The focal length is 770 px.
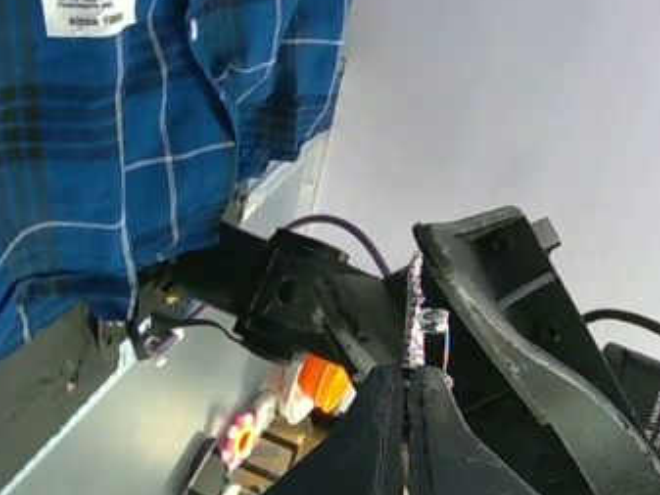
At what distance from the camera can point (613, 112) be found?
2.345ft

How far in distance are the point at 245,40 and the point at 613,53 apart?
36.4 cm

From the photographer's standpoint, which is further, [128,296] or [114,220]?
[128,296]

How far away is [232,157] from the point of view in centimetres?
49.1

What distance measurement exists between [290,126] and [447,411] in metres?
0.524

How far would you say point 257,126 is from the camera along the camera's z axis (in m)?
0.610

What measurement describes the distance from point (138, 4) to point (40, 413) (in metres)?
0.253

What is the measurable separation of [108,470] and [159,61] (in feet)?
1.170

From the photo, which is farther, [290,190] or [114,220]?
[290,190]

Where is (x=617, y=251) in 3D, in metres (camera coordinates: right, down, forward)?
(0.305, 0.004, 0.787)

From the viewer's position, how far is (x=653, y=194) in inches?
29.12

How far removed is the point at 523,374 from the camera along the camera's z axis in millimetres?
198

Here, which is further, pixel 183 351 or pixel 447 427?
pixel 183 351

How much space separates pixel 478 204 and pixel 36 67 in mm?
557

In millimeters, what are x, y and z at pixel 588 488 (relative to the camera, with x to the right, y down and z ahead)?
(78, 72, 220)

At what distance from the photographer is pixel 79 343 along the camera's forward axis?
0.501 metres

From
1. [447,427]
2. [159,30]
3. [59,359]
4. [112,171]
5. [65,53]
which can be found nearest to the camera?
[447,427]

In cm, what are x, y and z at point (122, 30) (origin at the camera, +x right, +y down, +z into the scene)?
(-9.1, -9.6, 35.3)

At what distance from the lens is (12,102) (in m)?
0.352

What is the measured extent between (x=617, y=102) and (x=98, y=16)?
0.524 meters

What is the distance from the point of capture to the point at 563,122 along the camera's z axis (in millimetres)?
741

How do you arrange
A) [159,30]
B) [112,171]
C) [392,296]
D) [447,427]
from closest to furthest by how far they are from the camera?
[447,427] → [392,296] → [112,171] → [159,30]

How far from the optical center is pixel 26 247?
40.3 cm
